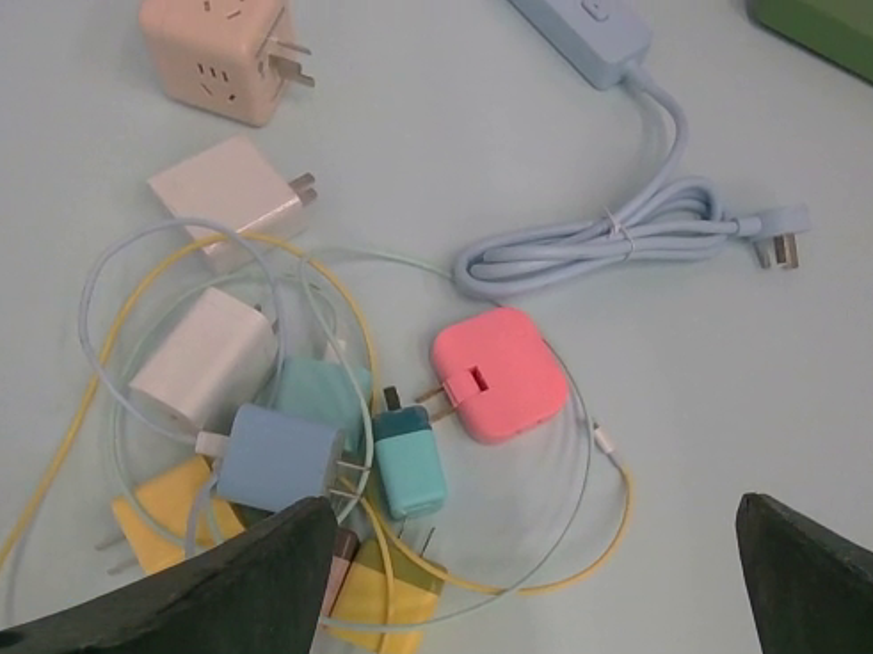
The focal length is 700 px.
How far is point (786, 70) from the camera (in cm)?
48.8
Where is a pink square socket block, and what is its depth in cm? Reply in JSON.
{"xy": [496, 375], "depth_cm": 35.0}
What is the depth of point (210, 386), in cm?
28.4
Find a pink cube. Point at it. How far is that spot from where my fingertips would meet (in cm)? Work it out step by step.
Where the fingertips would meet: at (533, 504), depth ~ 14.9 cm
Pink cube: at (219, 57), depth ~ 34.3 cm
Ahead = object depth - fingertip depth = 34.3 - 14.9 = 19.4 cm
Right of the fingertips ~ -15.9 cm
Down from the fingertips ~ -19.9 cm
Total distance = sqrt(ahead**2 + right**2 + down**2) = sqrt(19.4**2 + (-15.9)**2 + (-19.9)**2) = 32.0 cm
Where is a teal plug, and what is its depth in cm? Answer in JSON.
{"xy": [408, 464], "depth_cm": 30.1}
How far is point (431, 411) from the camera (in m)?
0.35
